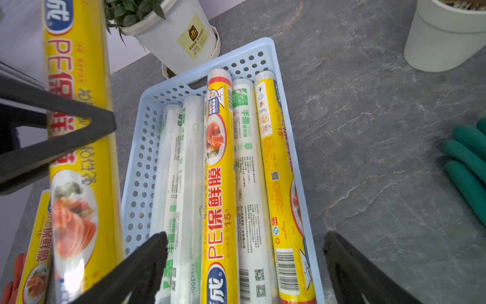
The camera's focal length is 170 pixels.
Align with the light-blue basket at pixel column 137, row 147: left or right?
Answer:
Left
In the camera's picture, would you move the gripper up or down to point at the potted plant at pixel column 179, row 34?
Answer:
Up
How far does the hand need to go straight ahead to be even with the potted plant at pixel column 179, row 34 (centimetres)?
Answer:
Roughly 30.6 centimetres
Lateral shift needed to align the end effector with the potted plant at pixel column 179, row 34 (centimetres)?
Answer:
Left 12.2 centimetres
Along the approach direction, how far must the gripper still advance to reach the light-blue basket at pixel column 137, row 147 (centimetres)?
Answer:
Roughly 19.0 centimetres
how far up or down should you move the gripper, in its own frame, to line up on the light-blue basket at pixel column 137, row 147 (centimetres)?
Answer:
Down 3.7 centimetres
